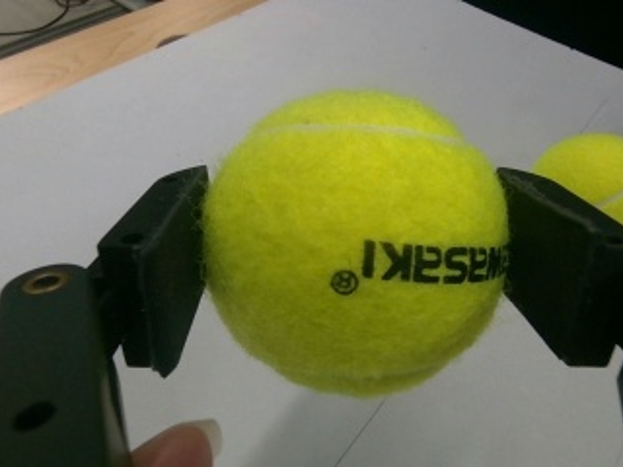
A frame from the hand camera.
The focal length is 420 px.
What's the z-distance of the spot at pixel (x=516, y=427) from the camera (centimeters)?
18.4 cm.
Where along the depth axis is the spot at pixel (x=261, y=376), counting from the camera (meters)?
0.190 m.
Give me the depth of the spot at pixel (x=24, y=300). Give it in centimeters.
6.9 cm.
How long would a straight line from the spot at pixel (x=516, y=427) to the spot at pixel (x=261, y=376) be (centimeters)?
11.6 cm.
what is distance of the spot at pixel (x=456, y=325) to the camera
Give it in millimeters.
86 mm.
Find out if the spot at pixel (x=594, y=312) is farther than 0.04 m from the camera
Yes.
